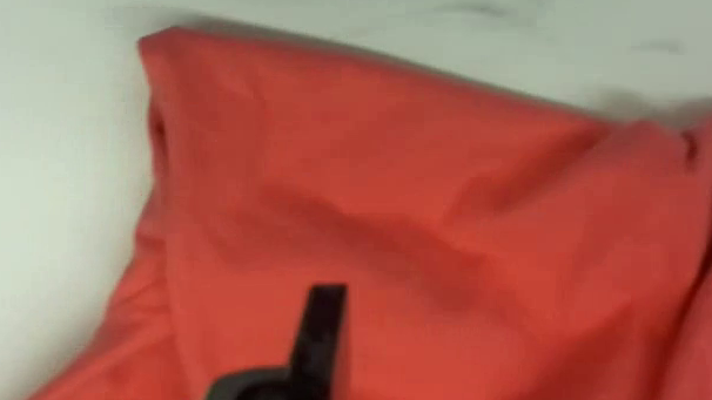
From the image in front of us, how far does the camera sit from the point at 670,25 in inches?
12.19

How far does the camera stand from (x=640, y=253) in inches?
11.68

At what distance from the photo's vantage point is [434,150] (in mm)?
299

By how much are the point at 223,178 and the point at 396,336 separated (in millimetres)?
78

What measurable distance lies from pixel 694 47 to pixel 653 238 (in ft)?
0.25

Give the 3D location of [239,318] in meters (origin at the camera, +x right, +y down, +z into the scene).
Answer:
(-0.038, 0.039, 0.285)

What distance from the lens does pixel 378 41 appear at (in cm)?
30.4

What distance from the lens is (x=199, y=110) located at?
0.921ft

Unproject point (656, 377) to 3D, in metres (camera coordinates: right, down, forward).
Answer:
(0.106, 0.063, 0.298)

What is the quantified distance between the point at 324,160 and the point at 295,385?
17.7 cm

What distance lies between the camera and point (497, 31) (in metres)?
0.31

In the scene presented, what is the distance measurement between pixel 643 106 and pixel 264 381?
23.7 cm

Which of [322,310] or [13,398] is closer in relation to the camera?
[322,310]

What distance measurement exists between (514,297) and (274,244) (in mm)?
87

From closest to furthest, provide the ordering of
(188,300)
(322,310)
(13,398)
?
(322,310) → (188,300) → (13,398)

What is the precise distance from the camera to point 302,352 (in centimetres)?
13.0

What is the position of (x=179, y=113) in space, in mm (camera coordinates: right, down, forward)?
(-56, -28, 279)

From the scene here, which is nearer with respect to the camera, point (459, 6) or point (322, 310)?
point (322, 310)

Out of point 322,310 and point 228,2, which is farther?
point 228,2

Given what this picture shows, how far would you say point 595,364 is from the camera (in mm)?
302

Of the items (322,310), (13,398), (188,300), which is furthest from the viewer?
(13,398)

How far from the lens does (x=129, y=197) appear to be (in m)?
0.31

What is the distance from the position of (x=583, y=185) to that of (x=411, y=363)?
85 millimetres
